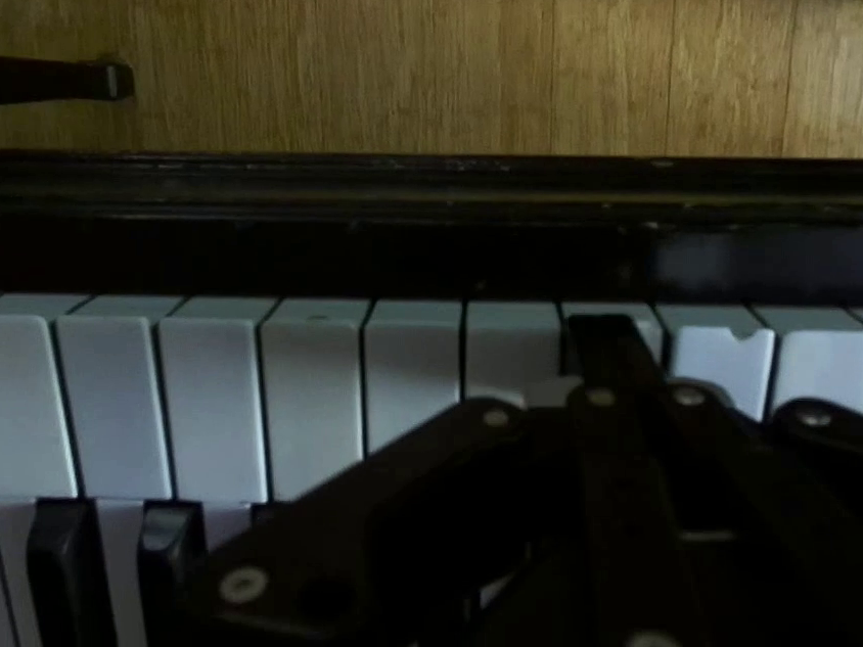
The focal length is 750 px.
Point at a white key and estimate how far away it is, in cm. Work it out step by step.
Position in the image: (311, 327)
Endpoints: (265, 398), (361, 401)
Size in pixels = sqrt((361 - 265)**2 + (401 - 398)**2) = 96 px
True size ~ 2.3 cm
Depth = focal length * true size / size in pixels = 750 * 2.3 / 96 = 18.0 cm
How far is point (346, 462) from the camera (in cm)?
18.0
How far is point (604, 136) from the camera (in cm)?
89.3
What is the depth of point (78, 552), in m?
0.18
